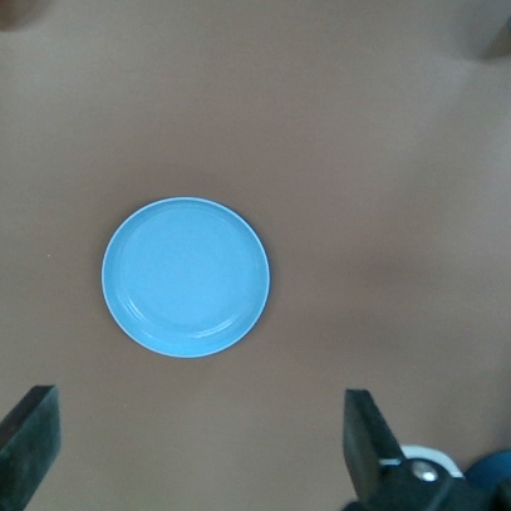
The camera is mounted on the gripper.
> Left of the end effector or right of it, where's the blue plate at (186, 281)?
I'd say left.
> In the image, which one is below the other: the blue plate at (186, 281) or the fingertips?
In the image, the fingertips are below the blue plate at (186, 281).
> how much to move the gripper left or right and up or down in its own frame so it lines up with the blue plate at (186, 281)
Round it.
You'd move 5 centimeters to the left and 6 centimeters down.
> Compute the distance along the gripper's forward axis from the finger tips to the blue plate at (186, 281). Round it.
43 centimeters from the fingertips.
